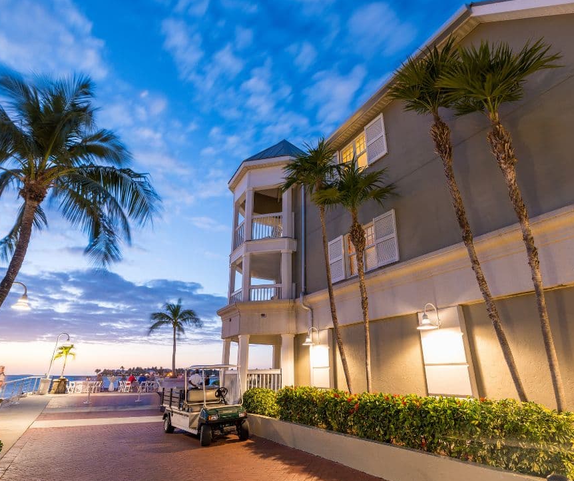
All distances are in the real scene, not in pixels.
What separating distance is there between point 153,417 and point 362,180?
1400 cm

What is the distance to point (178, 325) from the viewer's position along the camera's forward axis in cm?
3338

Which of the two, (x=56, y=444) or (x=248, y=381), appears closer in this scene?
(x=56, y=444)

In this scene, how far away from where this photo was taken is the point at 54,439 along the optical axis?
10.7 metres

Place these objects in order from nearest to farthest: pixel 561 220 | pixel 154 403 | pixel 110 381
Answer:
pixel 561 220
pixel 154 403
pixel 110 381

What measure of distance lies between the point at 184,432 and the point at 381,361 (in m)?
7.42

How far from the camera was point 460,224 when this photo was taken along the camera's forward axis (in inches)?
285

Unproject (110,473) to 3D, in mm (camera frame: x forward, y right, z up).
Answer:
(7331, -3711, -4901)

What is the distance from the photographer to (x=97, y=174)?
11381 millimetres

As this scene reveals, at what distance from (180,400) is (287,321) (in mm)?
5096

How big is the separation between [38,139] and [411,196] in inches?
434

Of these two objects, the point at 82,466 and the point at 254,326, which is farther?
the point at 254,326

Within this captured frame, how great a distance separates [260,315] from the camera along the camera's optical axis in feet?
48.5

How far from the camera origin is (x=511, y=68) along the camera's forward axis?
6.49 meters

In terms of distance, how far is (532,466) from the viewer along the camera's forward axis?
15.9 ft

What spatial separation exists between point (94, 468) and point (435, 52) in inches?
460

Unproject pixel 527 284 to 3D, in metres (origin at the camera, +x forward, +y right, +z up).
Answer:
(7.19, 4.88, -0.90)

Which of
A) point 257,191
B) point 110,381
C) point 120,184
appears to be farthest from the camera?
point 110,381

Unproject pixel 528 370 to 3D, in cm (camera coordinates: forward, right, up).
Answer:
(701, 478, -258)

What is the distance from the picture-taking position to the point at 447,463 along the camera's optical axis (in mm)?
5699

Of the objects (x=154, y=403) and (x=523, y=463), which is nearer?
(x=523, y=463)

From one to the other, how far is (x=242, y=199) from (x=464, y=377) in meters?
12.8

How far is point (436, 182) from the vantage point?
32.1 feet
